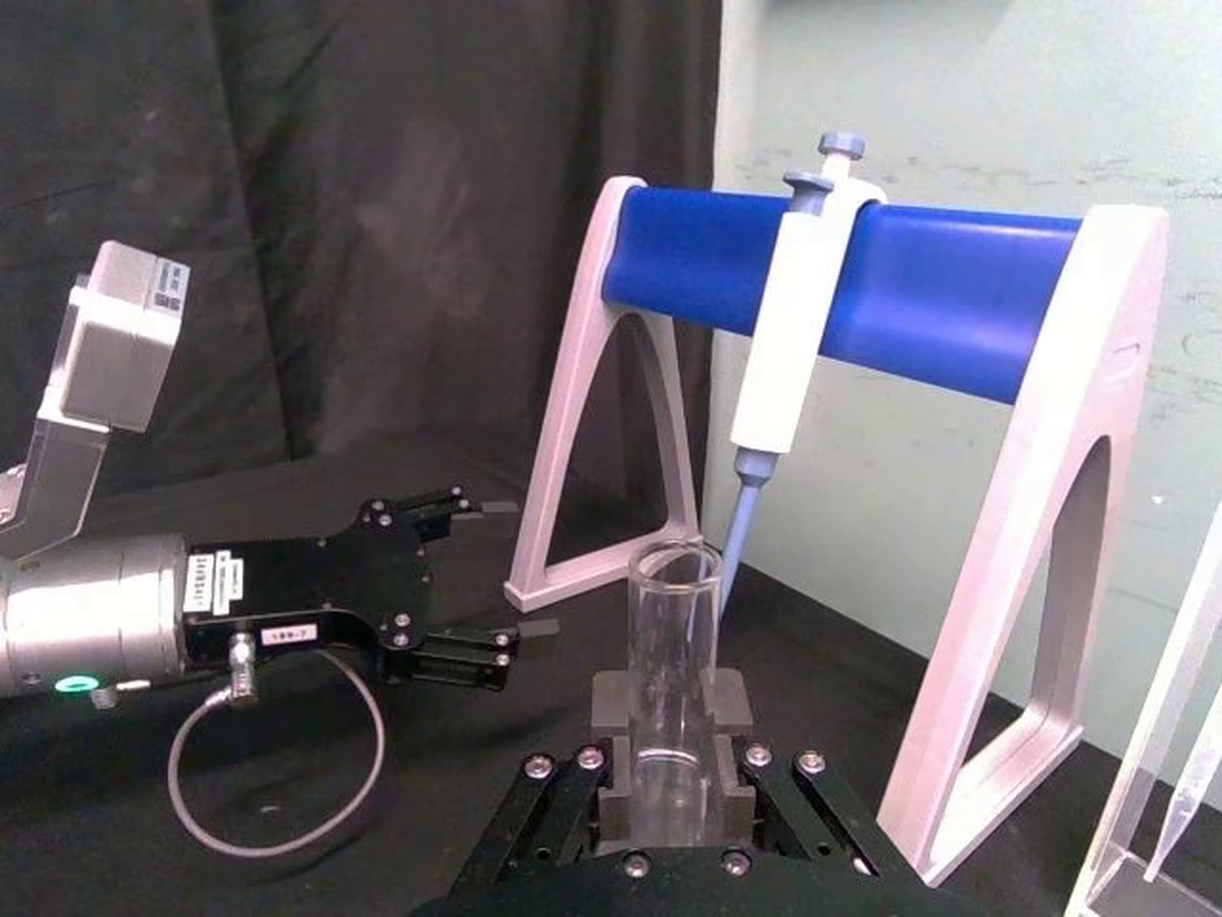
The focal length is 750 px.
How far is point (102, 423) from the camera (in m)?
0.220
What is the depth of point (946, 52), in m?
0.643
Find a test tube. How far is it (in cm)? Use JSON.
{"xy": [673, 574], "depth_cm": 14.3}
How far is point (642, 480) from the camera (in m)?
0.949
